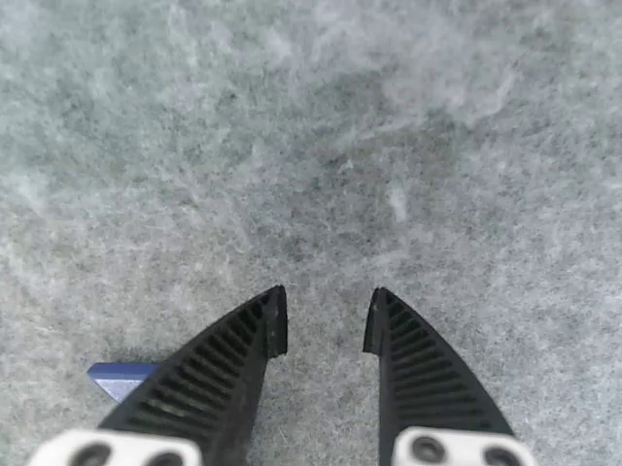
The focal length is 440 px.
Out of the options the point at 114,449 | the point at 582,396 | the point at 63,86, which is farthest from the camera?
the point at 582,396

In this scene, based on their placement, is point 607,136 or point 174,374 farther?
point 607,136

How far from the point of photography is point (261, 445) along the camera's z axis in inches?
5.79

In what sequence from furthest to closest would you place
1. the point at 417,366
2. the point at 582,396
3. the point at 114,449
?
the point at 582,396 > the point at 417,366 > the point at 114,449

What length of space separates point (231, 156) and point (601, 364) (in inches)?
5.39

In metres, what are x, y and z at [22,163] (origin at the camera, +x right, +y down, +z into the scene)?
(-0.085, -0.020, 0.126)

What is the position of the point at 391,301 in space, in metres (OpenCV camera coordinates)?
(0.019, 0.018, 0.118)

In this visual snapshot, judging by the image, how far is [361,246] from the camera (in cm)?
13.5

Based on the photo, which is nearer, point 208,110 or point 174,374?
point 174,374

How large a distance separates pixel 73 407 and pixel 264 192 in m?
0.094

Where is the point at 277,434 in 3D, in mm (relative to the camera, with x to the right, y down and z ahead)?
(-14, 67, 147)

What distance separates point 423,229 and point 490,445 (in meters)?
0.069

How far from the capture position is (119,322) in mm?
137

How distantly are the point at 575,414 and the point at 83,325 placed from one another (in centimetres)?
16.4

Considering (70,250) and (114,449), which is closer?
(114,449)

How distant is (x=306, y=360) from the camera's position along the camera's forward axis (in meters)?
0.142

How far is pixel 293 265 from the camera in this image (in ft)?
0.443

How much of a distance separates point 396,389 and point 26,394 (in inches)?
4.82

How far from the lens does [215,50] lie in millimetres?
121

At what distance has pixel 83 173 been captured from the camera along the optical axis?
127 millimetres

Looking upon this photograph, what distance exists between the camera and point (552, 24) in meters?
0.122

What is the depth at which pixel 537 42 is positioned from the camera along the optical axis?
0.405 feet

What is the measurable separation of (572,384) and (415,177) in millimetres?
89
